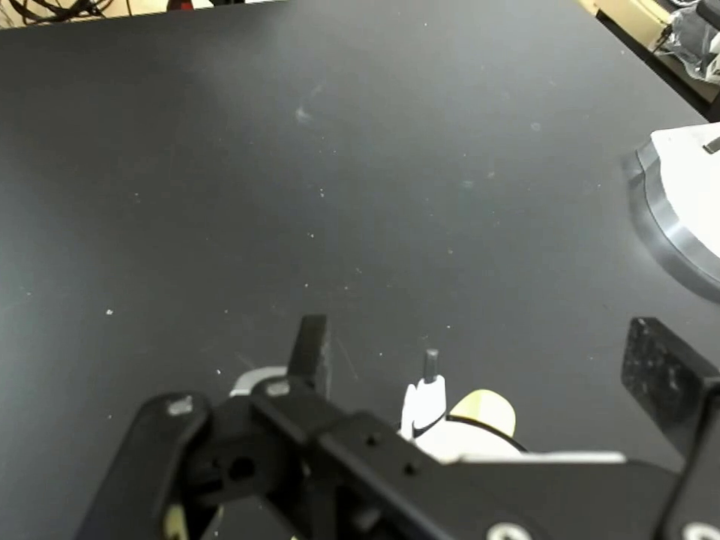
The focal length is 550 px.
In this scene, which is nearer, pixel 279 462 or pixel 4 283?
pixel 279 462

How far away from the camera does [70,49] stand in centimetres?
35.5

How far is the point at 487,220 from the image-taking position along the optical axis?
38.7 cm

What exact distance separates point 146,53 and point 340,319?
22.8 centimetres

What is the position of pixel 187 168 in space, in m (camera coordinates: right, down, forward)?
(-0.102, -0.061, 0.331)

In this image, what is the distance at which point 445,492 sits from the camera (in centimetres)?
7.7

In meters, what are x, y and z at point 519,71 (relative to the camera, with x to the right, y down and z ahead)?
(0.149, -0.186, 0.511)

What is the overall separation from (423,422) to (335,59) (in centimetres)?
33.5

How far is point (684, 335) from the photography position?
384 millimetres

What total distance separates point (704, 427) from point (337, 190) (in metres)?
0.286

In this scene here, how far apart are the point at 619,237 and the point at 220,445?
1.285 feet

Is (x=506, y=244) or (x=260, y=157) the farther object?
(x=506, y=244)

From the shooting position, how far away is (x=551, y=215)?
412mm

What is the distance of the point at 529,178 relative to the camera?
0.427 metres

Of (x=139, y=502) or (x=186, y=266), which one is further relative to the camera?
(x=186, y=266)

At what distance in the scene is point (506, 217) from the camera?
1.293 feet

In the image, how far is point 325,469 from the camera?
91 millimetres
